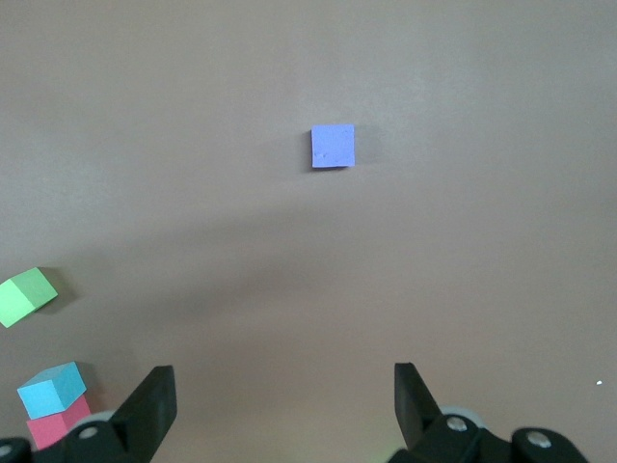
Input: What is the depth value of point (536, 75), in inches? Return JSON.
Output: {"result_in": 22.3}
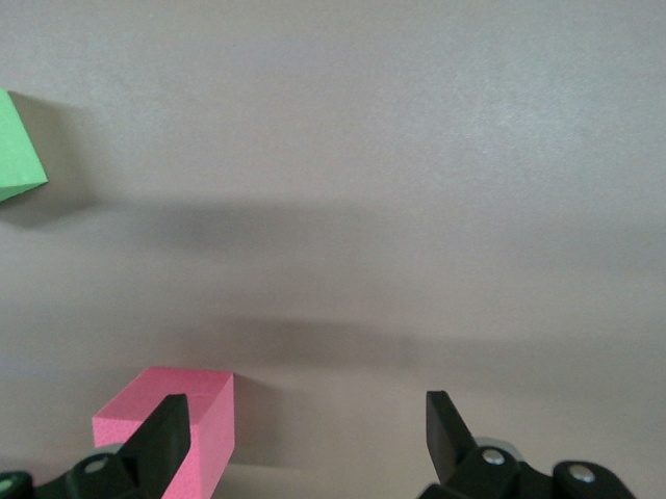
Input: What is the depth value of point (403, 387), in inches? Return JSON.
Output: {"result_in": 10.4}
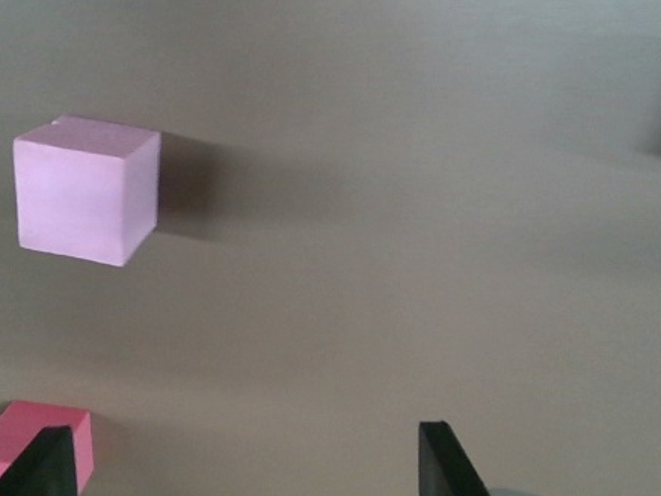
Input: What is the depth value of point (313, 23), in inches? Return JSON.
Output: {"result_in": 12.2}
